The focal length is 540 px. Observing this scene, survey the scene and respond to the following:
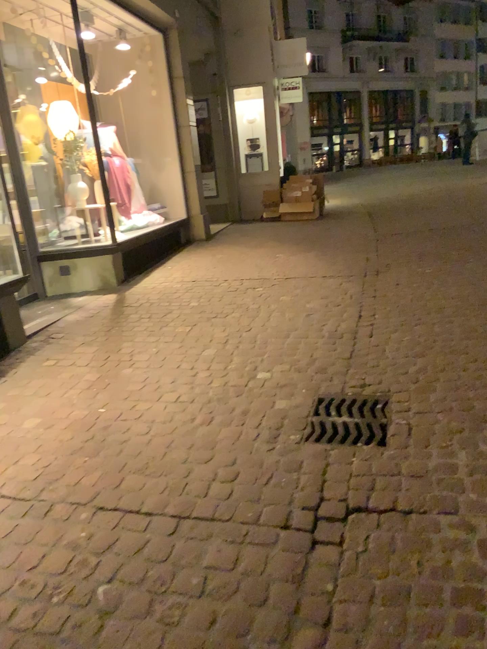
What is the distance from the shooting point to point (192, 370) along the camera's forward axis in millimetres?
3285

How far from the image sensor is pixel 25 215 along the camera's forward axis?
154 inches

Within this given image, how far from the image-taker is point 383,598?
1582mm

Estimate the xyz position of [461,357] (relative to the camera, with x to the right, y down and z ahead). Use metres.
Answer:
(1.23, 0.23, 3.01)

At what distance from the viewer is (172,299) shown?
15.6ft

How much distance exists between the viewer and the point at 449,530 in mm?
1778

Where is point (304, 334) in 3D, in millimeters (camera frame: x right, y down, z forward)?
(425, 119, 3680)

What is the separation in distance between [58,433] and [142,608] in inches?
50.0

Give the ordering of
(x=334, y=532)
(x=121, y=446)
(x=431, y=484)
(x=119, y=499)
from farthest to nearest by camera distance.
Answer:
(x=121, y=446) → (x=119, y=499) → (x=431, y=484) → (x=334, y=532)

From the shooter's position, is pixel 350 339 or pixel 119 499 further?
pixel 350 339

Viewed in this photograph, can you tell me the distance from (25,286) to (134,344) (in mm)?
1006

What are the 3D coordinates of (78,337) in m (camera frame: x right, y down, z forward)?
(-1.23, 0.15, 4.03)

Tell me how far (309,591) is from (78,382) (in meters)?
2.06

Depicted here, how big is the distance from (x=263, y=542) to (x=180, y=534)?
307mm

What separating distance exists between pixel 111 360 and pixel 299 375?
4.22 ft

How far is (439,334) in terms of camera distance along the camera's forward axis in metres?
3.38

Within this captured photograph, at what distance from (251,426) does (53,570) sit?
1097mm

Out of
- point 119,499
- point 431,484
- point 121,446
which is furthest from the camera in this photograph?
point 121,446

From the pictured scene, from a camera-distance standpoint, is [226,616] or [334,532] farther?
[334,532]

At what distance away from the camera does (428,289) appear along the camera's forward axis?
14.1 ft

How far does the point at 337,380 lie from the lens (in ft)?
9.84

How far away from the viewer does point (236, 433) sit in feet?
8.40

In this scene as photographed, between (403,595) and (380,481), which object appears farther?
(380,481)
